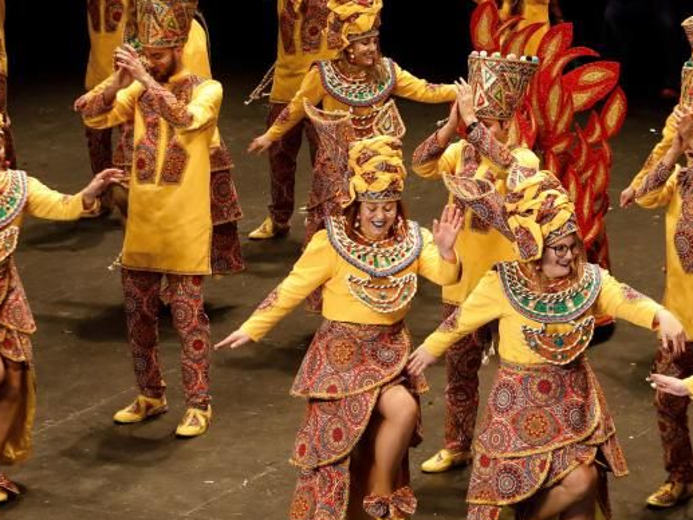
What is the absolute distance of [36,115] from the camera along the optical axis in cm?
2147

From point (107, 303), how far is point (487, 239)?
3.47m

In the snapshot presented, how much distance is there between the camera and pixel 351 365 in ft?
38.9

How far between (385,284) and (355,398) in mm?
350

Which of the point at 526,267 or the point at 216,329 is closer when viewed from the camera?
the point at 526,267

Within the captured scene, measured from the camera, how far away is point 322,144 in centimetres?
1552

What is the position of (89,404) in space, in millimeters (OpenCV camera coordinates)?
(-946, 530, 14608)

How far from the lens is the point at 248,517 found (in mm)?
12820

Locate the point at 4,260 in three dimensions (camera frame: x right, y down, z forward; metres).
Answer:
(-1.10, 0.00, 12.80)

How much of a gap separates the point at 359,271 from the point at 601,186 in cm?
278

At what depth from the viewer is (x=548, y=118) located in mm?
14176

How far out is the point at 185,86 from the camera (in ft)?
46.1

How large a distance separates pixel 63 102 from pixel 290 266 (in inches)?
200

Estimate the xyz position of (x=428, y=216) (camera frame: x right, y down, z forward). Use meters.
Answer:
(0.38, -0.20, 18.24)

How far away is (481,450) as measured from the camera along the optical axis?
448 inches

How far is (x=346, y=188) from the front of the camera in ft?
39.1

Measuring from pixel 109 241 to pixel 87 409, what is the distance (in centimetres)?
344

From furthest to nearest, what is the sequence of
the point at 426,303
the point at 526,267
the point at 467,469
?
the point at 426,303 > the point at 467,469 > the point at 526,267

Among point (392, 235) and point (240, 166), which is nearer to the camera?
point (392, 235)

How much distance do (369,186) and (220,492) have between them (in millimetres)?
1902

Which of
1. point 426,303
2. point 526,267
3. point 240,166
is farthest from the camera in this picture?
point 240,166

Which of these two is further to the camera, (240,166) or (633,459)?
(240,166)

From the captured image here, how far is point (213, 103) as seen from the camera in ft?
45.7
